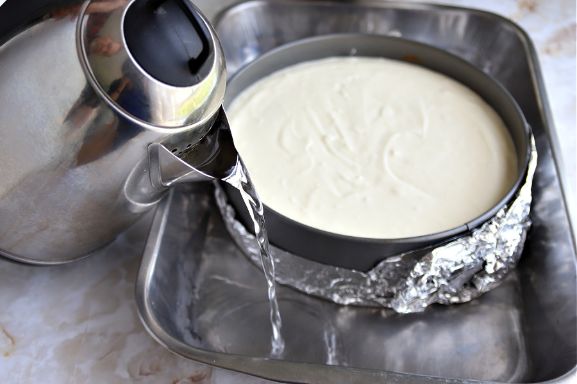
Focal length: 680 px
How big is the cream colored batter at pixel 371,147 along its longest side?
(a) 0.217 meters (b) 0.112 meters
(a) 0.217 meters
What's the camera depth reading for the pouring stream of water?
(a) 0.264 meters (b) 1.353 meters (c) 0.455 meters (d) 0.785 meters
(c) 0.455 meters
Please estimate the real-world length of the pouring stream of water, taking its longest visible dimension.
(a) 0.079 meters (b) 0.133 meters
(b) 0.133 meters
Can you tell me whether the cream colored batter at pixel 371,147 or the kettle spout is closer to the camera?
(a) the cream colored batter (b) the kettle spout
(b) the kettle spout
